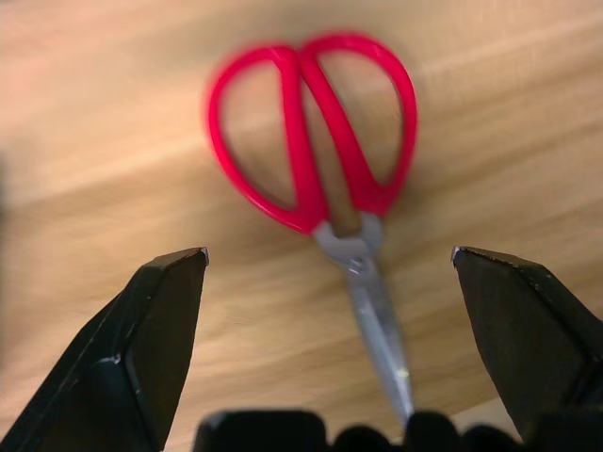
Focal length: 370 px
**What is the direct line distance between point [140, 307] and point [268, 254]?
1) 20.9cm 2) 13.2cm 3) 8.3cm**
3

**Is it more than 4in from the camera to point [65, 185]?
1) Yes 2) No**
1

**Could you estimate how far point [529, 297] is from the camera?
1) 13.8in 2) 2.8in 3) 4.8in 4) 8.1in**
2

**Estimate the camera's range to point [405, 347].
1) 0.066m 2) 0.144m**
2

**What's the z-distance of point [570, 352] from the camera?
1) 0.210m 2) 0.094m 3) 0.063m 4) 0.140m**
3

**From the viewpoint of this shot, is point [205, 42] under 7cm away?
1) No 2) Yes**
1

